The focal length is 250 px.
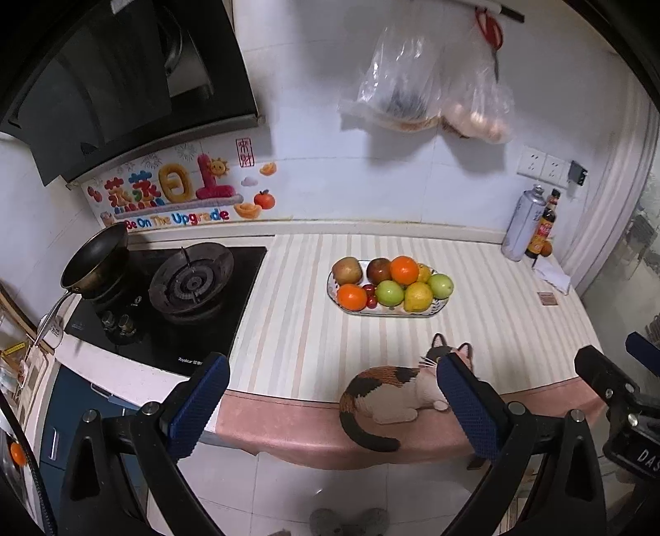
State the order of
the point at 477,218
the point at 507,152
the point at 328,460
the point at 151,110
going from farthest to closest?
the point at 477,218
the point at 507,152
the point at 328,460
the point at 151,110

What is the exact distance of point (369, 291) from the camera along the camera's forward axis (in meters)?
0.546

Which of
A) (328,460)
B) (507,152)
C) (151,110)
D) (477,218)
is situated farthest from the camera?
(477,218)

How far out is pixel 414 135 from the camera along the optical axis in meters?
0.511

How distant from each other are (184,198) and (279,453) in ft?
2.446

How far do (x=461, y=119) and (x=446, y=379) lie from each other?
1.731 ft

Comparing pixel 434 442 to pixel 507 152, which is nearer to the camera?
pixel 434 442

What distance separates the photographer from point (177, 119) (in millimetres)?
408

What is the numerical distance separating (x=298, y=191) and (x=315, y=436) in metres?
0.583

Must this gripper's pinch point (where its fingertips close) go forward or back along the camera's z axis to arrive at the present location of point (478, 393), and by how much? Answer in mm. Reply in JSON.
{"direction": "back", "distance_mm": 55}

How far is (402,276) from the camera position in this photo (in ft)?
1.680

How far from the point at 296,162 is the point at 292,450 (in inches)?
25.06

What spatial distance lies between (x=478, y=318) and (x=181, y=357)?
678 mm

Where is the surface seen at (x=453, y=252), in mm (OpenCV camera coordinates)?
(356, -81, 676)

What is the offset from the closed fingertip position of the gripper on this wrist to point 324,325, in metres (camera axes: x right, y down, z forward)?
(-0.015, 0.062, 0.397)

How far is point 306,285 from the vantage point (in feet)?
1.993

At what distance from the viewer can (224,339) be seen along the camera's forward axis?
0.500 meters

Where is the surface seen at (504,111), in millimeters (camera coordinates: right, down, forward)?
(359, -351, 342)

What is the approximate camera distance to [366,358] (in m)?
0.472

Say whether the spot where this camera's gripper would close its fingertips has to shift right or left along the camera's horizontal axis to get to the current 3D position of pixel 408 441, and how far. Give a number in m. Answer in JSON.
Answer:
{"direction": "right", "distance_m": 0.130}

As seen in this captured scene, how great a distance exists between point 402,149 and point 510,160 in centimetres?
31.6

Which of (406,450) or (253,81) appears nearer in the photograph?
(406,450)

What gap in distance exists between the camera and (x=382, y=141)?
0.533m

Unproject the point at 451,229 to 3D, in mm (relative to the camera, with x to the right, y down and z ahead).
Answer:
(363, -152, 692)

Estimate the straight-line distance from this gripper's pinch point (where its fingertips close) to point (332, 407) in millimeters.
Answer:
334

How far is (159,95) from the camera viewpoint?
252 mm

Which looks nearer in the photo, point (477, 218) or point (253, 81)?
point (253, 81)
